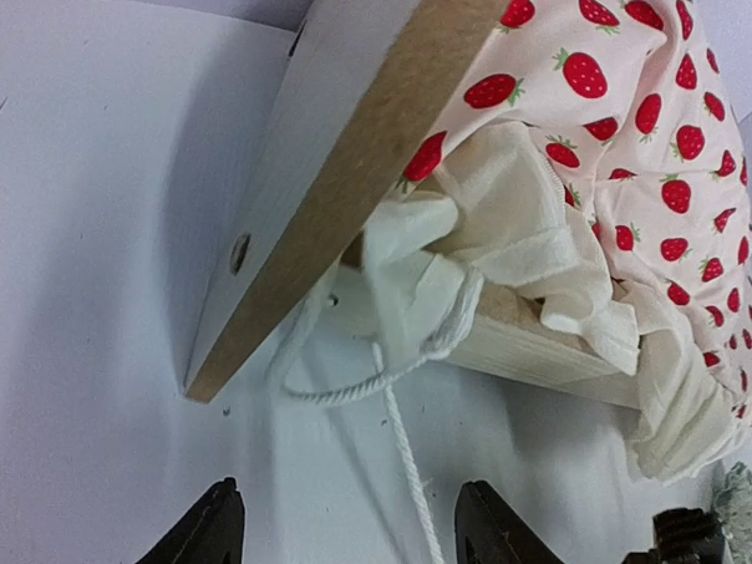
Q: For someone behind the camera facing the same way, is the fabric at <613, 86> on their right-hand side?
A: Yes.
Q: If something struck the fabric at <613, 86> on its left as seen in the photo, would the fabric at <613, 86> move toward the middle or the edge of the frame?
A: The edge.
